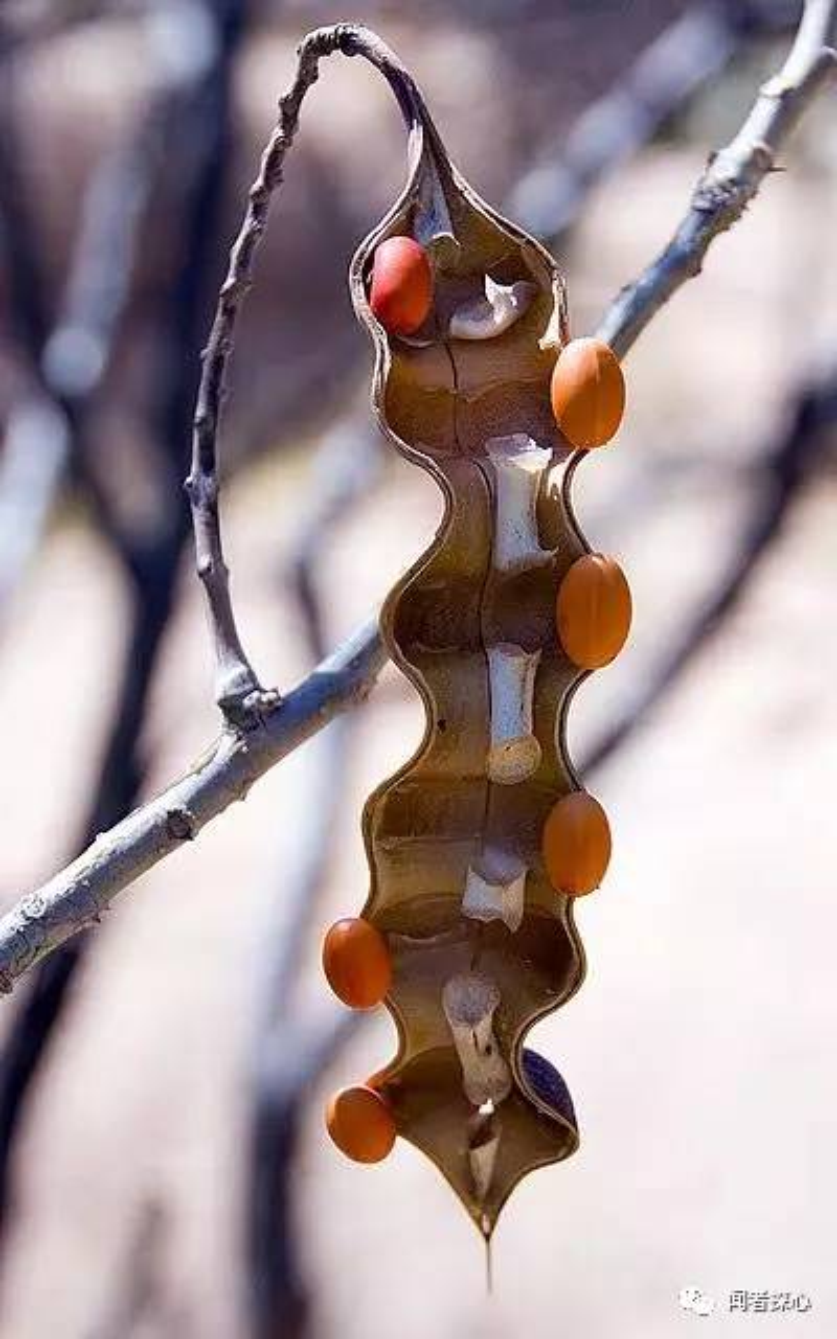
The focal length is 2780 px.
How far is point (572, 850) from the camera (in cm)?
32.1
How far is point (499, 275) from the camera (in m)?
0.33
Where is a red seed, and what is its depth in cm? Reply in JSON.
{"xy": [589, 392], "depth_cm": 31.4}
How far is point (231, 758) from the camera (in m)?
0.35
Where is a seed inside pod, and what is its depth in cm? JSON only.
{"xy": [593, 611], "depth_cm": 31.4}
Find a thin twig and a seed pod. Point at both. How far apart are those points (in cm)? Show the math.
Thin twig: pixel (218, 356), depth ≈ 34.8 cm
Seed pod: pixel (476, 678), depth ≈ 32.5 cm
Difference in the image plane ≈ 5.1 cm
Depth difference = 34.8 - 32.5 = 2.3 cm
Distance = sqrt(difference in the image plane^2 + depth difference^2) = sqrt(5.1^2 + 2.3^2) = 5.6 cm
